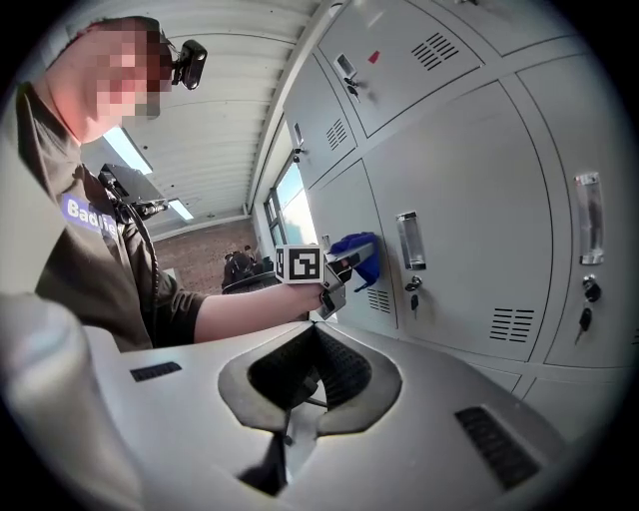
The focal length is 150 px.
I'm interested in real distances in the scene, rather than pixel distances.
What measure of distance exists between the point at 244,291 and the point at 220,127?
2.09 m

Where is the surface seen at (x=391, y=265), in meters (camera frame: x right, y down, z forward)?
(0.164, 0.032, 0.312)

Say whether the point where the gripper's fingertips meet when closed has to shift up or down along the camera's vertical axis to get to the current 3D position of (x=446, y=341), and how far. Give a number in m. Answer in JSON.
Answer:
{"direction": "down", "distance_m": 0.126}

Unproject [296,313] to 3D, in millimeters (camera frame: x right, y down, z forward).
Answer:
(-42, 122, 281)

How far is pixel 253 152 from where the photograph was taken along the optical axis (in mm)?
2109

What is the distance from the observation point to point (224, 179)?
2517mm

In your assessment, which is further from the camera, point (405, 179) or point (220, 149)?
point (220, 149)

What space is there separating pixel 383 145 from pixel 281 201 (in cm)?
309.6

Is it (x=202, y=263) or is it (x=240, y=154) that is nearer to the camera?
(x=240, y=154)

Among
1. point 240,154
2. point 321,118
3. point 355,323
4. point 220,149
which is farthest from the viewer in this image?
point 240,154

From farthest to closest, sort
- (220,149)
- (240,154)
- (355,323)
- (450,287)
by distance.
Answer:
(240,154), (220,149), (355,323), (450,287)

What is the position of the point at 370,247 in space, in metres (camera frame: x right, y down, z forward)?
(0.111, -0.009, 0.303)

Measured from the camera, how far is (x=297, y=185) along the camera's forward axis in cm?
231.5

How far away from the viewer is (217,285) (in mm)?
3605

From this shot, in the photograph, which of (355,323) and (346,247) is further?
(355,323)

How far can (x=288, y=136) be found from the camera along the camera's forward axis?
1657mm

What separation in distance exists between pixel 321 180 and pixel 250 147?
91.33 inches

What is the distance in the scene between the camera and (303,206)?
7.575ft

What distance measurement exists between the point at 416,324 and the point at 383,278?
12.9 cm

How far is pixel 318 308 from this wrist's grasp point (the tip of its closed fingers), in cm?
20.9

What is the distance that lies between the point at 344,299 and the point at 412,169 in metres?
0.28

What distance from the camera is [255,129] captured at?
164.0 cm

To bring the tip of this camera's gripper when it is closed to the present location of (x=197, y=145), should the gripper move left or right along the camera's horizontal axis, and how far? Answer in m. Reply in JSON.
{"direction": "left", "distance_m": 1.617}

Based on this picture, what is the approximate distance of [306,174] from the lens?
0.52m

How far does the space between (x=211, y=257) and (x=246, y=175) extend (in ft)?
7.94

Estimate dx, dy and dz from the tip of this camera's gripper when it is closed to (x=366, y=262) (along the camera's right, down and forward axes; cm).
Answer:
(11.3, -2.8, 20.8)

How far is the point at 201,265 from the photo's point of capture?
3489 mm
